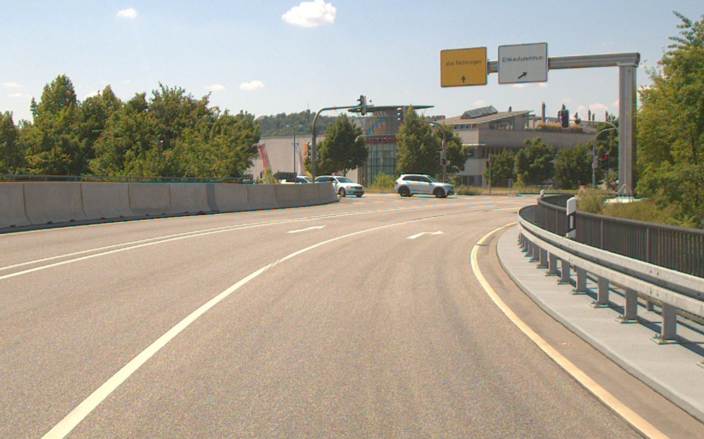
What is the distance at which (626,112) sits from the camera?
49.3 metres

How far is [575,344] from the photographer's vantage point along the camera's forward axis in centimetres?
983

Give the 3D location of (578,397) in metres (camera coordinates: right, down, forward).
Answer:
(1.73, 1.30, 7.46)

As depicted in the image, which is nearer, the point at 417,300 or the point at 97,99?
the point at 417,300

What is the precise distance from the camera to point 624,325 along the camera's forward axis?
10481mm

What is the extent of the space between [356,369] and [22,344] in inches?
126

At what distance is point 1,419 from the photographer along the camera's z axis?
6.01m

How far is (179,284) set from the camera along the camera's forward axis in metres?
14.0

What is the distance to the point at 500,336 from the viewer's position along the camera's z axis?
10.2m

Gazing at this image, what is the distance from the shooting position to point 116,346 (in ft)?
29.3

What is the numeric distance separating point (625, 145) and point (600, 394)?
4388cm

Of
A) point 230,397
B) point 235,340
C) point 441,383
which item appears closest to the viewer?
point 230,397

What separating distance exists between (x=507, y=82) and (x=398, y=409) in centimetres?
4655

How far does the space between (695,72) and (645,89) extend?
12.5m

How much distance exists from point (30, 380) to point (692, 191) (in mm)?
37648

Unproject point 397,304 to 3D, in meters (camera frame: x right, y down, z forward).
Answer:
(0.60, 1.07, 12.67)

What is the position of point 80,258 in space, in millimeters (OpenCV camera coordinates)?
(-5161, 710, 17779)

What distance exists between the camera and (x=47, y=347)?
8.74 m

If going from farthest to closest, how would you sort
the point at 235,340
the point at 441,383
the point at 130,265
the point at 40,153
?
the point at 40,153 > the point at 130,265 > the point at 235,340 > the point at 441,383

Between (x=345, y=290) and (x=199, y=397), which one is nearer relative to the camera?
(x=199, y=397)

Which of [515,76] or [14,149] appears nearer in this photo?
[515,76]

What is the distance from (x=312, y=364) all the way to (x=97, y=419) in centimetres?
248

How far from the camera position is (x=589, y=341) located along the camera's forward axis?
32.6 ft
